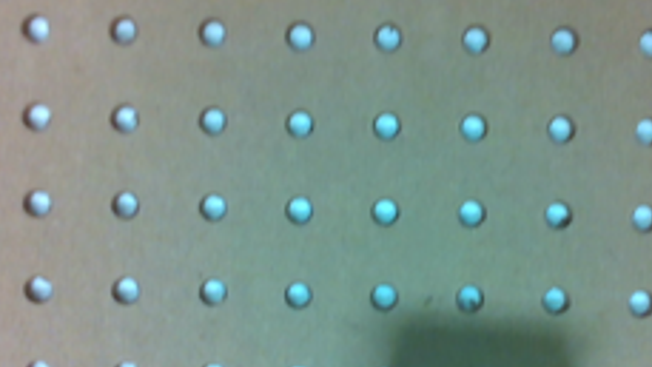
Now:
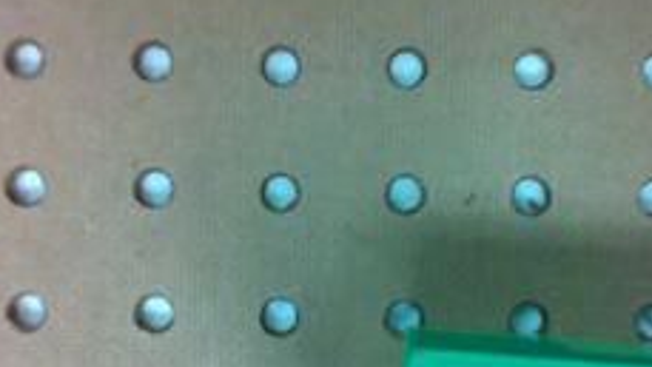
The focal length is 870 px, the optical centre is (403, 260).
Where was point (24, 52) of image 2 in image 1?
[126, 199]
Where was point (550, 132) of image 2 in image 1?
[483, 255]
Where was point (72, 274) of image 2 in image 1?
[157, 350]
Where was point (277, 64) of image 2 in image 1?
[297, 208]
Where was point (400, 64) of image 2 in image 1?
[380, 208]
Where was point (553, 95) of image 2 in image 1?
[485, 231]
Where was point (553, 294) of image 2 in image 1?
[485, 365]
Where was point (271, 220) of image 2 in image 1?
[292, 314]
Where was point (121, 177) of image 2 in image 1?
[190, 284]
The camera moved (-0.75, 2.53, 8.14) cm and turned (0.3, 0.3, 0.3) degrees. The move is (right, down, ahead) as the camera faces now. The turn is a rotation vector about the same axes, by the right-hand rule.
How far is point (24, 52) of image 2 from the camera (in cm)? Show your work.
Same point in image 1: (126, 199)
Lens distortion: small
With the camera's turn undone = (126, 199) rotated by (-0.3, -0.3, -0.3) degrees = (121, 205)
Parallax in y = 205 - 52 = 153 px
Pixels from centre = 205 - 260 = -55 px
Depth = (focal length * move down - pixels from centre * move ahead) / parallax = (870 * 2.53 - (-55) * 8.14) / 153 = (2201.1 - (-447.7)) / 153 = 2648.8 / 153 = 17.3 cm
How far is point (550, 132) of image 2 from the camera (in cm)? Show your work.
Same point in image 1: (483, 255)
Lens distortion: small
With the camera's turn undone = (483, 255) rotated by (-0.3, -0.3, -0.3) degrees = (478, 259)
Parallax in y = 259 - 132 = 127 px
Pixels from centre = 259 - 260 = -1 px
Depth = (focal length * move down - pixels from centre * move ahead) / parallax = (870 * 2.53 - (-1) * 8.14) / 127 = (2201.1 - (-8.14)) / 127 = 2209.24 / 127 = 17.4 cm
